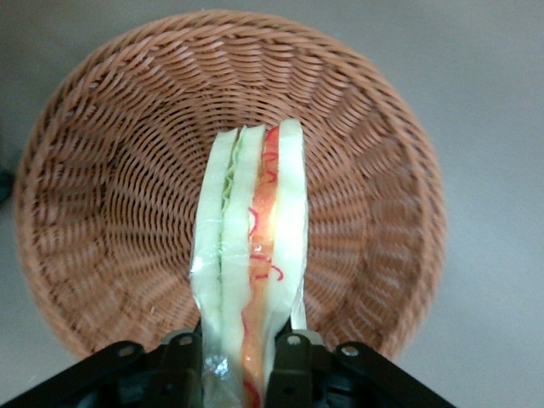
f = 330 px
Distance from the basket seen at column 111, row 213 to the surface at column 456, row 199 in mm? No need to be exact.
About 279 mm
Which of the sandwich seen at column 251, row 230 and the surface at column 88, row 286 is the camera farther from?
The surface at column 88, row 286
How far back from the lens is the surface at column 155, row 161 in mm? No need to be exact.
About 254 mm
Could you tell me how far apart the surface at column 105, row 157 and the surface at column 247, row 99 really are in mm? No need to be exact.
About 116 mm
Distance from the sandwich seen at column 251, row 230 to the surface at column 155, row 161 in mm? No need to be exact.
About 148 mm
Camera distance of the basket seen at column 111, row 213 in mm? No need to be exact.
About 262 mm
